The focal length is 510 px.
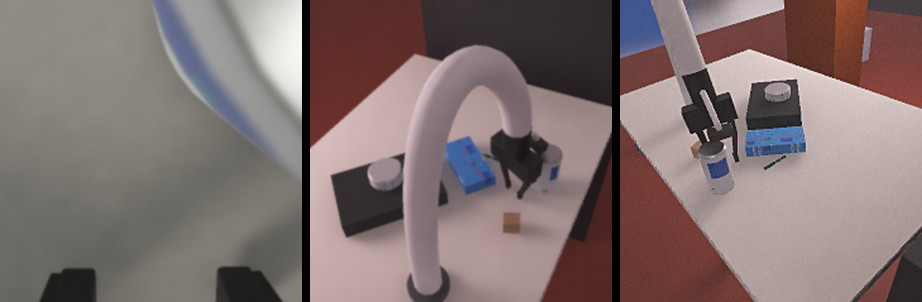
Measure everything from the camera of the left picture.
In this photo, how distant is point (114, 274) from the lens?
137mm

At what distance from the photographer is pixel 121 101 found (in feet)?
0.428

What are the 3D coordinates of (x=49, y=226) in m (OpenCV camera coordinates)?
(-0.027, 0.020, 0.136)

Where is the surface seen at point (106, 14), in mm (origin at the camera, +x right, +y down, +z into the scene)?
(-11, -34, 127)

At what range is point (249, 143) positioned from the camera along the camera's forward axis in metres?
0.131

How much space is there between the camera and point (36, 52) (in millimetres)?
129

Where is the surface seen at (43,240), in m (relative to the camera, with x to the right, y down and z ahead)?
(-0.029, 0.024, 0.137)

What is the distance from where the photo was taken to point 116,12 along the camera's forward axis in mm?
127

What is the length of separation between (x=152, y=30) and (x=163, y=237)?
0.053 metres

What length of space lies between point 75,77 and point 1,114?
0.071ft

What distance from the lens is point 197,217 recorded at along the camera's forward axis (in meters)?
0.134

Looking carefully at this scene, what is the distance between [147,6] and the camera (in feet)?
0.416

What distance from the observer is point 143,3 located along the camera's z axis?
127mm

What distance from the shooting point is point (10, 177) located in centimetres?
13.4
